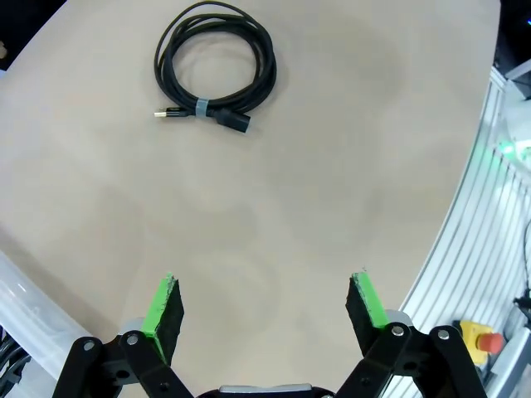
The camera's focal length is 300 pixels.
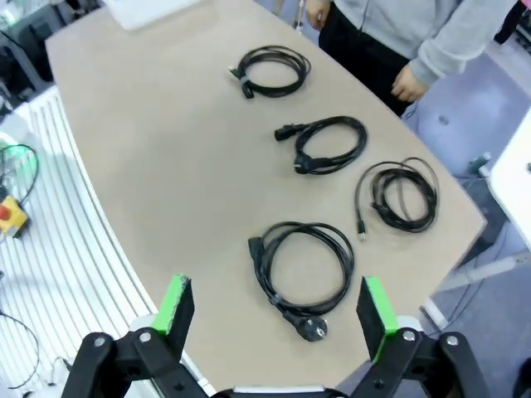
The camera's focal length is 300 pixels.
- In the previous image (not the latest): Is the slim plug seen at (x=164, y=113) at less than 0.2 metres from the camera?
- no
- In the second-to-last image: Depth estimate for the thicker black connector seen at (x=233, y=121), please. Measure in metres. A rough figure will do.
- 0.29 metres
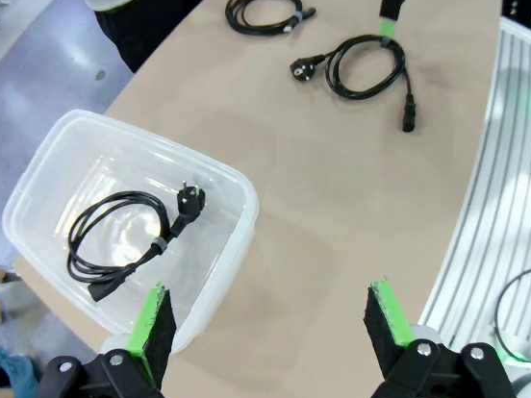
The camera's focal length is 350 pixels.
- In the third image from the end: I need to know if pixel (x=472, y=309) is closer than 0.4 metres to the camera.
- no
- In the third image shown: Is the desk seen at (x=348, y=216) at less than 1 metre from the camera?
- yes
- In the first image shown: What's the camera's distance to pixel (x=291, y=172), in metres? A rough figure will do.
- 0.31 metres
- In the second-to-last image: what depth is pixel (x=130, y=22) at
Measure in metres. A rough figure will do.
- 0.64 metres
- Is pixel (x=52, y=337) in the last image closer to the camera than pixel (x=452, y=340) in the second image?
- no
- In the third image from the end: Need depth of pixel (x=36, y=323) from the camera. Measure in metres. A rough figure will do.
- 0.19 metres
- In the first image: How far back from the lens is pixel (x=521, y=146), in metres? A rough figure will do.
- 0.49 metres
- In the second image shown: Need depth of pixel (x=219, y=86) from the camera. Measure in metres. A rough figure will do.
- 0.60 metres
